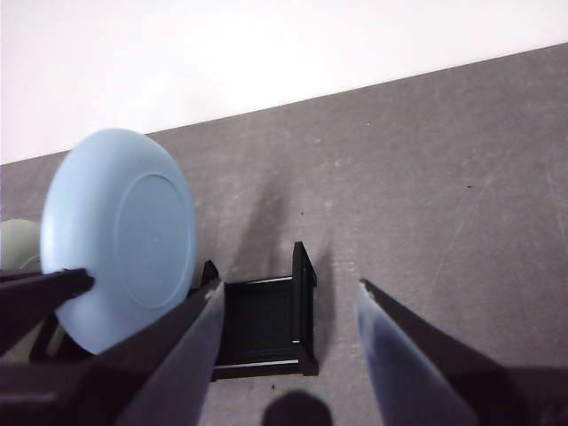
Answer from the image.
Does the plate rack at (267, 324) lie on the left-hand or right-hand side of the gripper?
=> left
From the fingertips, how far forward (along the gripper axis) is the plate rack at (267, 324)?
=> 26.9 centimetres
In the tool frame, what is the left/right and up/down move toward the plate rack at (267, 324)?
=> left by 2.6 centimetres, down by 21.6 centimetres
